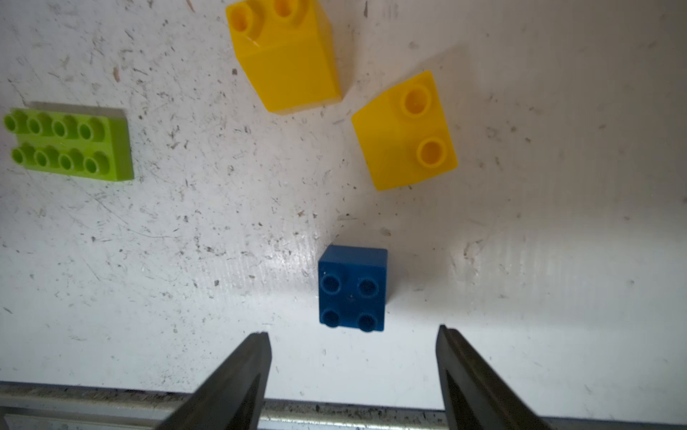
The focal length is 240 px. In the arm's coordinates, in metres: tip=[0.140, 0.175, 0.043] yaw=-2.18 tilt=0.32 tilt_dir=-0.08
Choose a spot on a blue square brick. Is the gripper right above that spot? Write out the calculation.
Blue square brick: pixel (351, 267)
Spot straight below the gripper: (356, 316)
Gap right in the picture ≈ -0.002 m
Gap up in the picture ≈ 0.023 m
Picture right, in the arm's axes = (cos(yaw), sin(yaw)) = (cos(-2.18), sin(-2.18)) = (-0.572, -0.820)
Picture up, in the arm's axes = (-sin(yaw), cos(yaw)) = (0.820, -0.572)
Move = gap right × picture right + gap up × picture up = -0.002 × (-0.572, -0.820) + 0.023 × (0.820, -0.572) = (0.020, -0.012) m
Target = tip + move = (0.140, 0.175) + (0.020, -0.012) = (0.160, 0.163) m
Distance to move = √(0.020² + (-0.012)²) = 0.023 m
Lined up (within 0.02 m)? 0.023 ≥ 0.02, so no
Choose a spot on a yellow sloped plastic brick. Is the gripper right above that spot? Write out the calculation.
Yellow sloped plastic brick: pixel (402, 130)
Spot straight below the gripper: (356, 316)
Gap right in the picture ≈ 0.017 m
Gap up in the picture ≈ 0.077 m
Picture right, in the arm's axes = (cos(yaw), sin(yaw)) = (cos(-2.18), sin(-2.18)) = (-0.572, -0.820)
Picture up, in the arm's axes = (-sin(yaw), cos(yaw)) = (0.820, -0.572)
Move = gap right × picture right + gap up × picture up = 0.017 × (-0.572, -0.820) + 0.077 × (0.820, -0.572) = (0.053, -0.058) m
Target = tip + move = (0.140, 0.175) + (0.053, -0.058) = (0.193, 0.117) m
Distance to move = √(0.053² + (-0.058)²) = 0.079 m
Lined up (within 0.02 m)? 0.079 ≥ 0.02, so no
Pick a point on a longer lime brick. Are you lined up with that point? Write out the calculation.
Longer lime brick: pixel (68, 144)
Spot straight below the gripper: (356, 316)
Gap right in the picture ≈ -0.158 m
Gap up in the picture ≈ 0.074 m
Picture right, in the arm's axes = (cos(yaw), sin(yaw)) = (cos(-2.18), sin(-2.18)) = (-0.572, -0.820)
Picture up, in the arm's axes = (-sin(yaw), cos(yaw)) = (0.820, -0.572)
Move = gap right × picture right + gap up × picture up = -0.158 × (-0.572, -0.820) + 0.074 × (0.820, -0.572) = (0.151, 0.087) m
Target = tip + move = (0.140, 0.175) + (0.151, 0.087) = (0.291, 0.262) m
Distance to move = √(0.151² + 0.087²) = 0.174 m
Lined up (within 0.02 m)? 0.174 ≥ 0.02, so no
